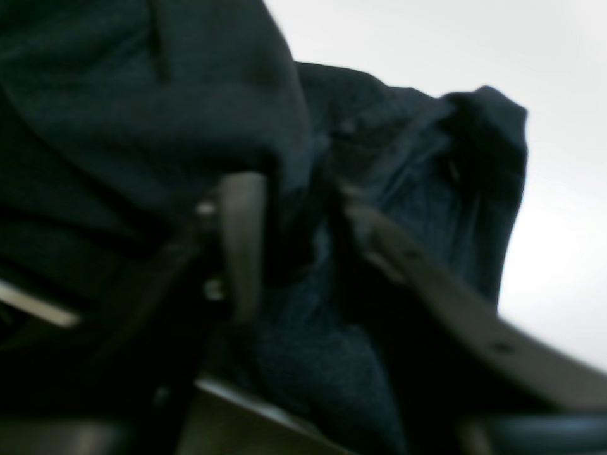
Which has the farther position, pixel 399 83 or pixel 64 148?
pixel 399 83

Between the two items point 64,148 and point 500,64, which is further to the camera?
point 500,64

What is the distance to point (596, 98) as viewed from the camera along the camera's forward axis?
192 millimetres

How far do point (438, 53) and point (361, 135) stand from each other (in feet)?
0.27

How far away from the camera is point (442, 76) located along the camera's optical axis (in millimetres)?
189

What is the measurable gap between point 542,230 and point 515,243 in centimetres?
1.6

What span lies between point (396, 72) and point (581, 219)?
122 mm

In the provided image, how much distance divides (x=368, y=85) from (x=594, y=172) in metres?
0.13

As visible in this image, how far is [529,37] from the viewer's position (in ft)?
0.64

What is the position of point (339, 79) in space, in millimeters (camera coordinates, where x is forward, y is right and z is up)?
(159, 16, 68)

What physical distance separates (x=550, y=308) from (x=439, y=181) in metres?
0.09

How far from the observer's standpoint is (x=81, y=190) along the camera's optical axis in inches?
5.37

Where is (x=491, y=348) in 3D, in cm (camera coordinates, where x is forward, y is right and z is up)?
(5.4, 2.9, -1.9)

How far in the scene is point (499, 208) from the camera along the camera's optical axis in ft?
0.50

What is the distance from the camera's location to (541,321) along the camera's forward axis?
0.17 metres

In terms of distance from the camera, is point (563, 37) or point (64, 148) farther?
point (563, 37)

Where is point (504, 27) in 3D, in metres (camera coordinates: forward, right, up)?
(0.196, 0.112, 0.112)

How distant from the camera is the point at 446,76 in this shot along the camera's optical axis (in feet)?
0.62

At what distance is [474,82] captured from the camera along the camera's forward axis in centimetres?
18.9

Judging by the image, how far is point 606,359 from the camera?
0.17m

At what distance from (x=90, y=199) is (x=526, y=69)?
22.8cm
